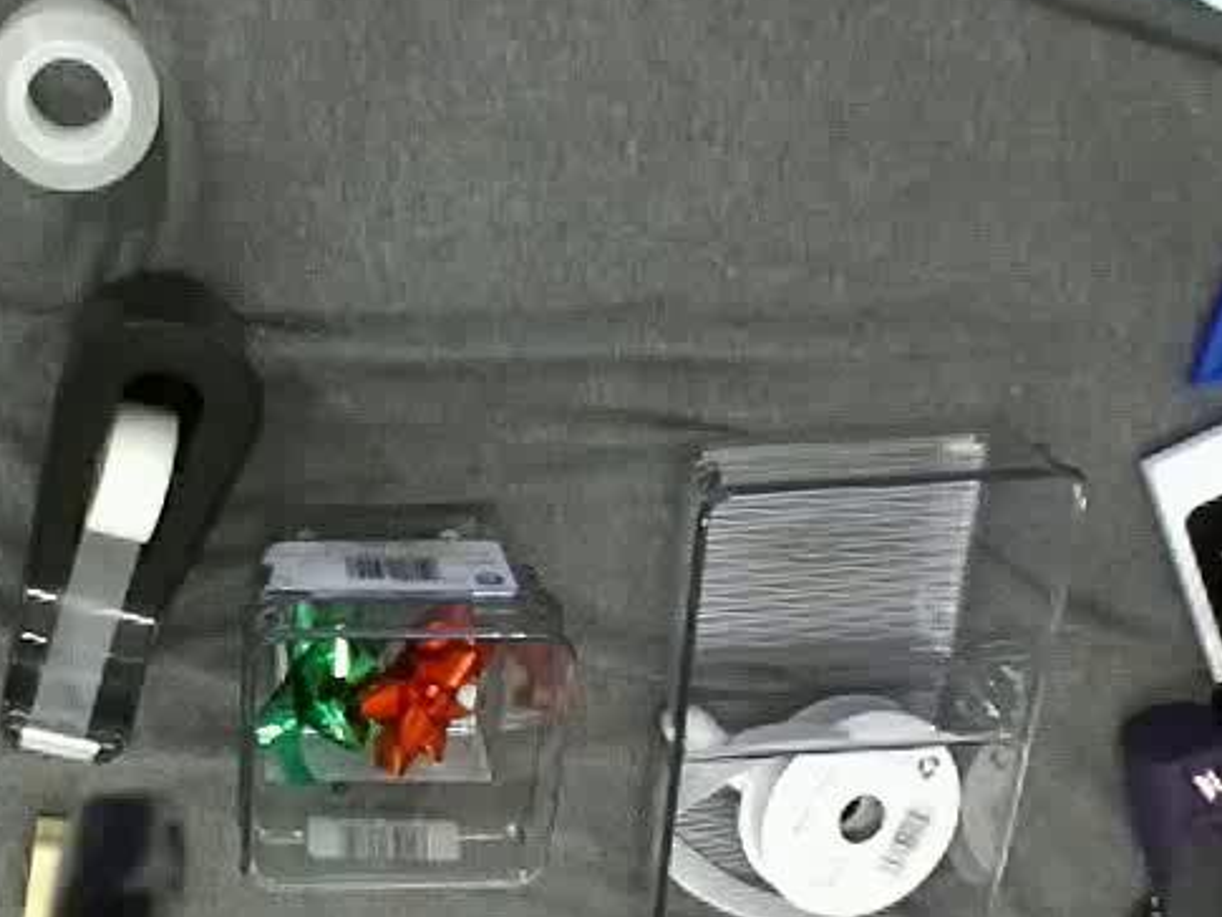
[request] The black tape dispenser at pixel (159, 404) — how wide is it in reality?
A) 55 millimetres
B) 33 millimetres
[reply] A
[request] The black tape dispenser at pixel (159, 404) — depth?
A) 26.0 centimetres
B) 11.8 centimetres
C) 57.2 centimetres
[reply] C
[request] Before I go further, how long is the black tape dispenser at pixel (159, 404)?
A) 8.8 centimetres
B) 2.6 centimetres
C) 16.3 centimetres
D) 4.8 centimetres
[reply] C
